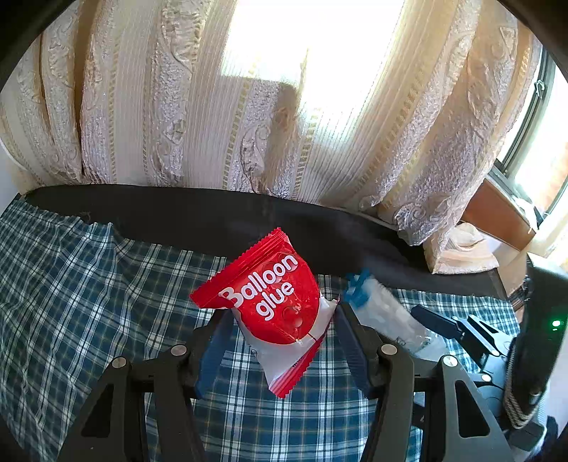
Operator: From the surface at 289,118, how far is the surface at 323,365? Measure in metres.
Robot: 0.244 metres or so.
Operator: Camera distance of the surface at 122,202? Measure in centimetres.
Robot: The surface at 122,202 sits about 23.4 centimetres away.
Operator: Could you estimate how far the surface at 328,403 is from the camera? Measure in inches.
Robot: It's about 6.0 inches away.
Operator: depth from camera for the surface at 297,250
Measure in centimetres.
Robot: Approximately 25.4 centimetres.
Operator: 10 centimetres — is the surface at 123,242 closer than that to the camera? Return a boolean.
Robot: False
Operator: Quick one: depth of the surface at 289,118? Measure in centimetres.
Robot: The surface at 289,118 sits about 19.9 centimetres away.
